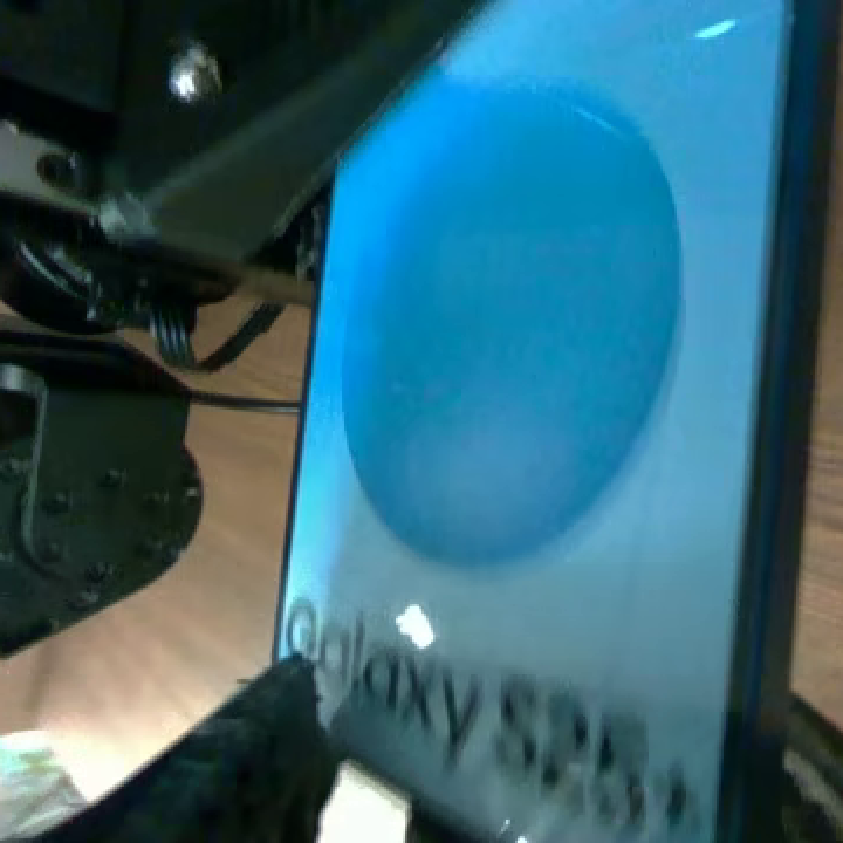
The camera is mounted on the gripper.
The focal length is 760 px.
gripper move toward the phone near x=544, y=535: 0.00 meters to the right, then 0.03 meters up, then 0.01 meters back
